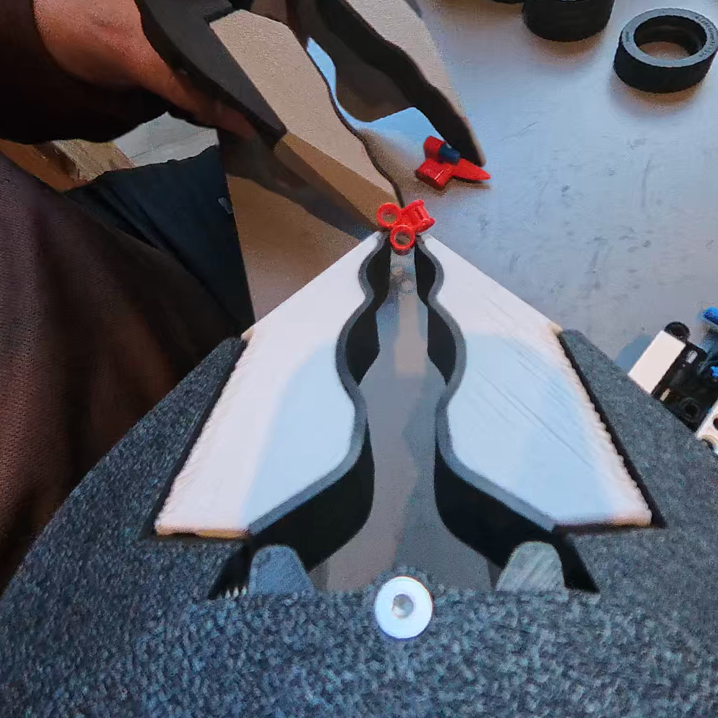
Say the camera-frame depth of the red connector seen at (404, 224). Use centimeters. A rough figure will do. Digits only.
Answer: 14
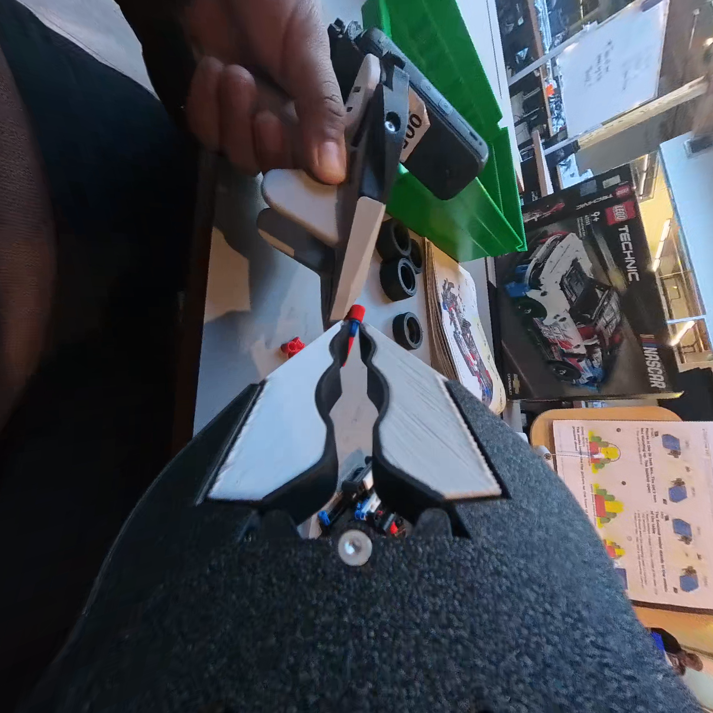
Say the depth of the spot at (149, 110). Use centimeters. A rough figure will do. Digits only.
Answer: 27
